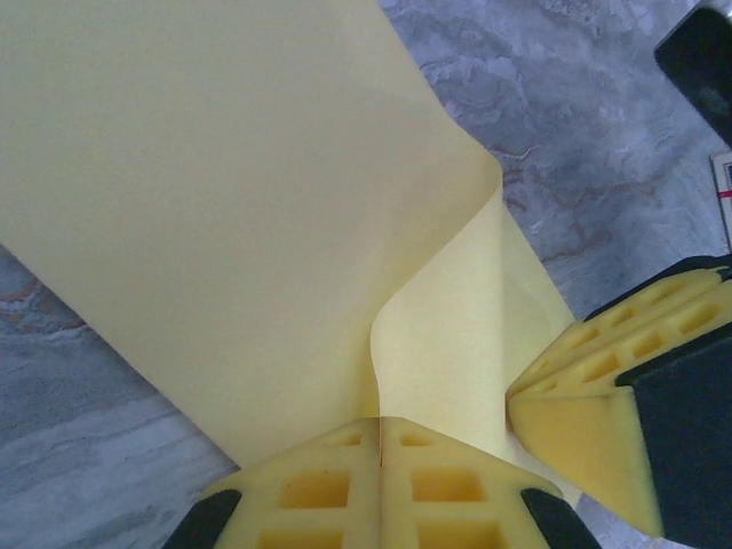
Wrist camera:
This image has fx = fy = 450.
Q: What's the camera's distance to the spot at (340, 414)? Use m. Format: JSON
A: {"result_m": 0.100}
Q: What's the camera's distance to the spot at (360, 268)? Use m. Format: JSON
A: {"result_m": 0.105}
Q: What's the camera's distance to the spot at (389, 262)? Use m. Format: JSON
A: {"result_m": 0.109}
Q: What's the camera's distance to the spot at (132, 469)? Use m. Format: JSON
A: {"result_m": 0.080}
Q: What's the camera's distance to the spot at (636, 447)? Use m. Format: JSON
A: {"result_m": 0.094}
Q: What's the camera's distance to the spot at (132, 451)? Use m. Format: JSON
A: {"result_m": 0.080}
